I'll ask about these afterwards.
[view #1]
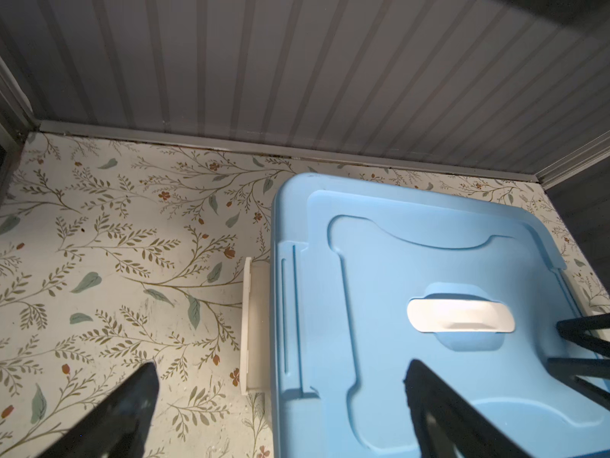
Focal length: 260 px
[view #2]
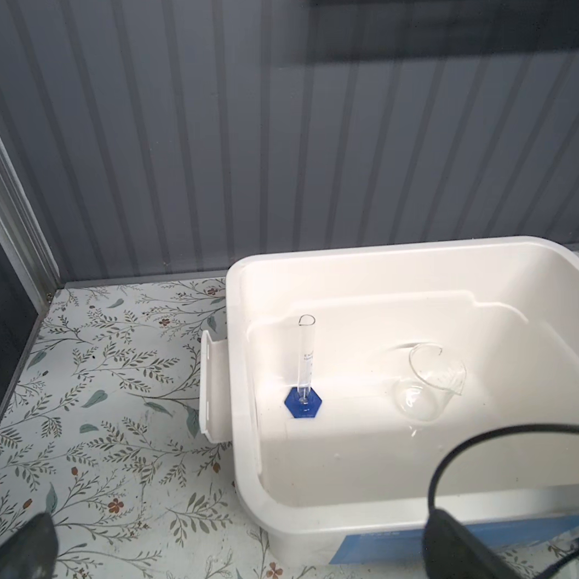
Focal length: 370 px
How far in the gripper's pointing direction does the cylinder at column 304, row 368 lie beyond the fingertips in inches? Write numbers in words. eleven inches
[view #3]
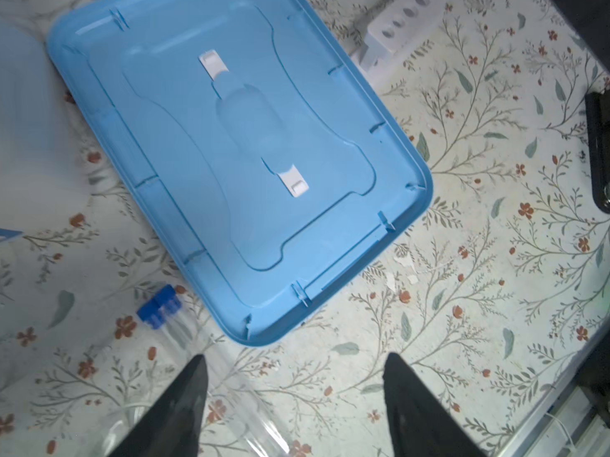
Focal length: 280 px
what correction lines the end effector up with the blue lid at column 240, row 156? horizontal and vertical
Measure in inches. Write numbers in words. left by two inches; up by zero inches
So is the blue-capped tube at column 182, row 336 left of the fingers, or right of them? left
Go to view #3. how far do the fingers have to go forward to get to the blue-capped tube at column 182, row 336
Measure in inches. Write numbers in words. four inches
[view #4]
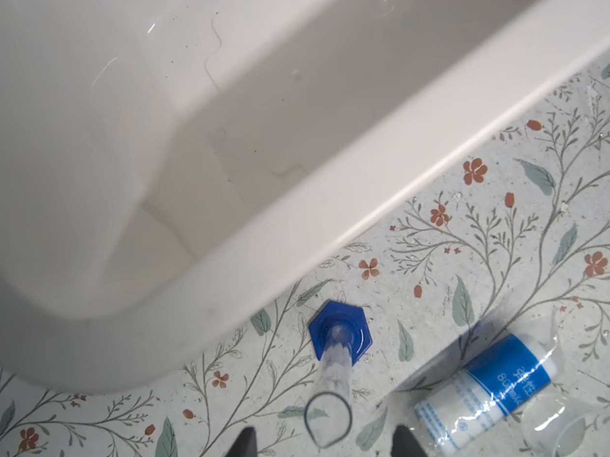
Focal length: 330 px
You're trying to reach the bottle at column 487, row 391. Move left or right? right
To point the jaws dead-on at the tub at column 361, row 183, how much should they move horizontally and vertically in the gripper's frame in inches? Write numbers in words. right by zero inches; up by three inches
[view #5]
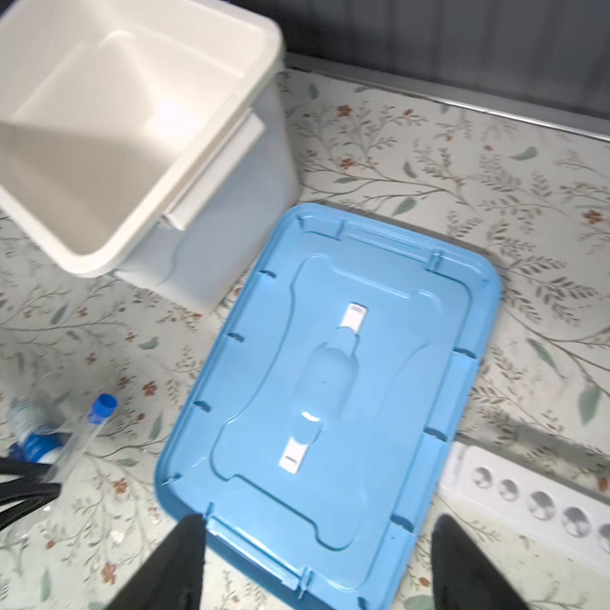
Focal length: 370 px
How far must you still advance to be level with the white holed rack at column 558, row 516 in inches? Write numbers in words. four inches
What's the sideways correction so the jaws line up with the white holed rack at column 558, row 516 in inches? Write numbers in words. right by seven inches
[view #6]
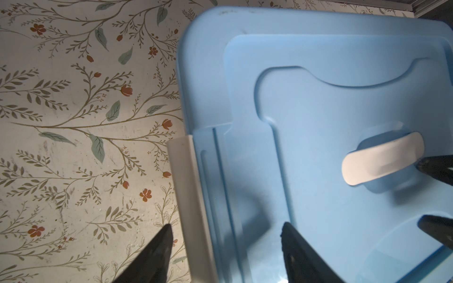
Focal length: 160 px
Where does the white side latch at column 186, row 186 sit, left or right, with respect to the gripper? left
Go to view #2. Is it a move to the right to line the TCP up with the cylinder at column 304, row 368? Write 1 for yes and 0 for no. 1
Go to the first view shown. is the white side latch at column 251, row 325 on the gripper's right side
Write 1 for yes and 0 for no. 0
